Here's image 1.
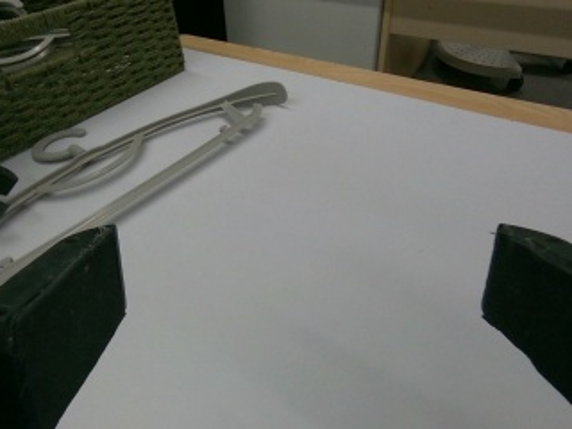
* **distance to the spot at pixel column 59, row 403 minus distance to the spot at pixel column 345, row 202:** -261 millimeters
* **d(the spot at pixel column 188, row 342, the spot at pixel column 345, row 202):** 167 millimeters
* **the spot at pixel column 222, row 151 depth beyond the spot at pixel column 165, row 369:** 166 millimeters
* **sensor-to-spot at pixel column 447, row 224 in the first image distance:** 303 millimeters
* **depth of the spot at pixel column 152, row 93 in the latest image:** 497 millimeters
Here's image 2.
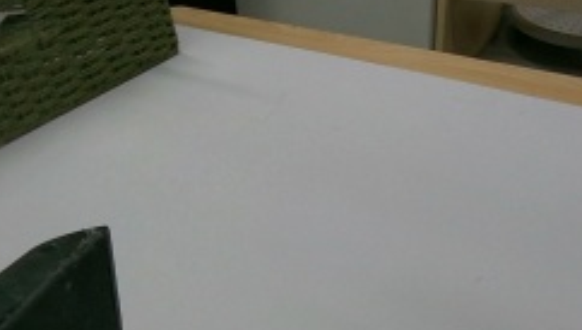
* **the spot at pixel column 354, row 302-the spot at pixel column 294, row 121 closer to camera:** the spot at pixel column 354, row 302
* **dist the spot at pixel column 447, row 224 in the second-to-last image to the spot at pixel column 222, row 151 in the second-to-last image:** 220 millimeters
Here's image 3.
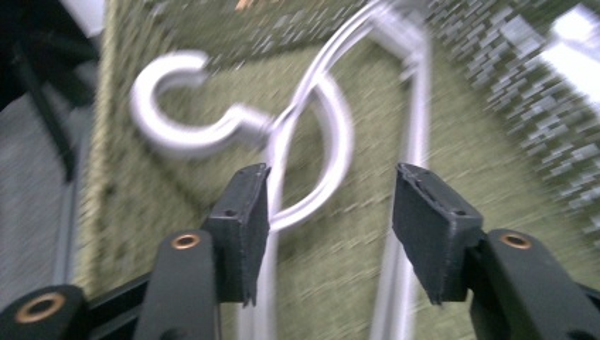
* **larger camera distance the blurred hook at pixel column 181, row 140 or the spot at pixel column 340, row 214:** the spot at pixel column 340, row 214
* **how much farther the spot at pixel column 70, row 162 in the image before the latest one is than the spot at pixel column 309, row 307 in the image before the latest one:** 149 millimeters
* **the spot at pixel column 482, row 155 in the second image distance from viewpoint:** 380 millimeters
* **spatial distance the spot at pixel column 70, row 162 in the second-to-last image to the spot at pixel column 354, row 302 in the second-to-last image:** 272 millimeters
